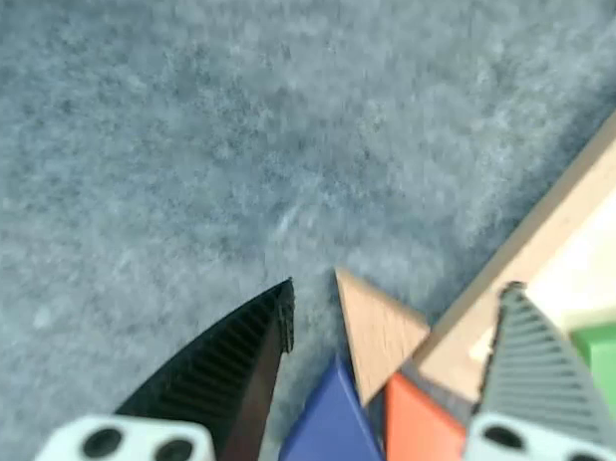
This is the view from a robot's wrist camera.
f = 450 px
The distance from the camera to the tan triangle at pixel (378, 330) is 5.1 inches.
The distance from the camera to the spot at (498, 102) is 4.7 inches.
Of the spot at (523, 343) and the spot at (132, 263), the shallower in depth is the spot at (523, 343).
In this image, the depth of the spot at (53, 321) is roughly 5.7 inches.
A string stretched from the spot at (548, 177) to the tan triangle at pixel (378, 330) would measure 2.5 inches.
